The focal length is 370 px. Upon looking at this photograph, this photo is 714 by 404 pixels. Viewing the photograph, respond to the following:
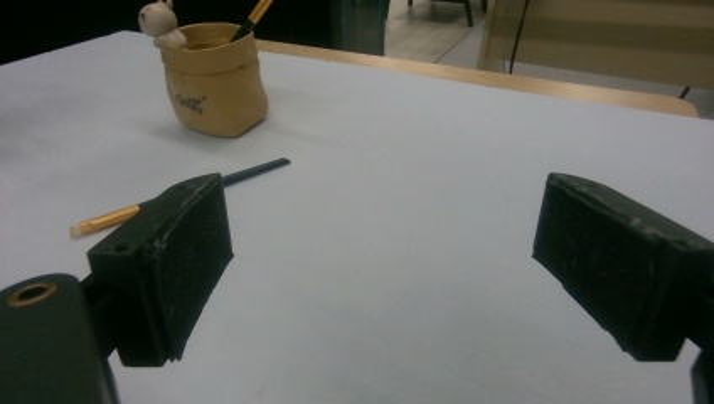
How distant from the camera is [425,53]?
2594mm

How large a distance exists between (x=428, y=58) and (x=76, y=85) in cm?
239.0

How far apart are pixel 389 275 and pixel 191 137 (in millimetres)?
231

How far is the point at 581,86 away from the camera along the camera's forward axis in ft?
1.449

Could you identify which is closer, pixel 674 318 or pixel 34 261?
pixel 674 318

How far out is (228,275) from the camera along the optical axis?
20.3 cm

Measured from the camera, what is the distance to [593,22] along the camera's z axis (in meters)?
1.252

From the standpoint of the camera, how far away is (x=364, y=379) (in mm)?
156

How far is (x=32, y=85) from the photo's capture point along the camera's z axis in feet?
1.430

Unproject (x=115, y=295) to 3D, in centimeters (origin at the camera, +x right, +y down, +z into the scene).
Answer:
(-4.4, 1.7, 6.6)

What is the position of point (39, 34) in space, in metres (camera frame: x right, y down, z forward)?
(-0.868, -0.459, 0.998)

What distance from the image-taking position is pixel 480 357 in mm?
161

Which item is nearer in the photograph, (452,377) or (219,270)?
(219,270)

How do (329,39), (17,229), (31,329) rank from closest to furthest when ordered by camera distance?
(31,329) → (17,229) → (329,39)

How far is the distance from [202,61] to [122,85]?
22.3 cm

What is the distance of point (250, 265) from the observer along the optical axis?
0.684 ft

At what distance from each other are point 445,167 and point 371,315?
139 millimetres

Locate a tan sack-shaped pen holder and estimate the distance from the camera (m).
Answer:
(218, 79), 0.288 m
